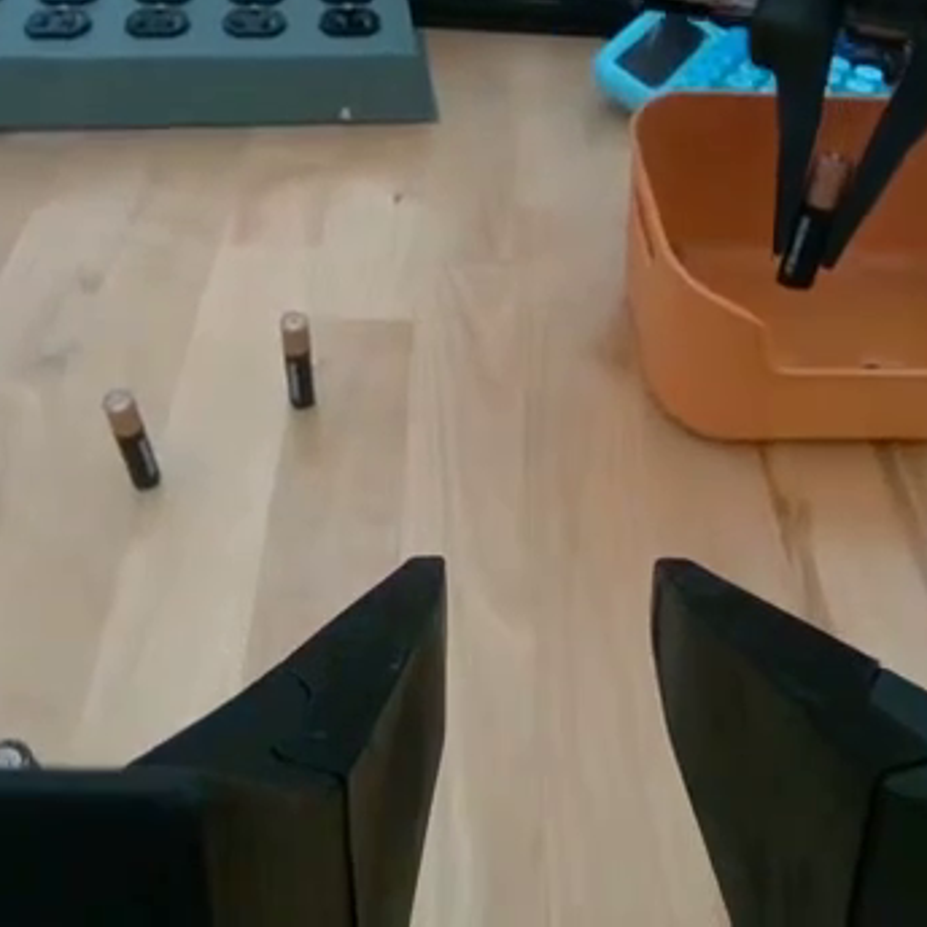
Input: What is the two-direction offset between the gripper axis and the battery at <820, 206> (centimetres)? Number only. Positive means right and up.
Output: 11.0, 3.2
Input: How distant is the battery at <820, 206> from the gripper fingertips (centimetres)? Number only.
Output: 25.0
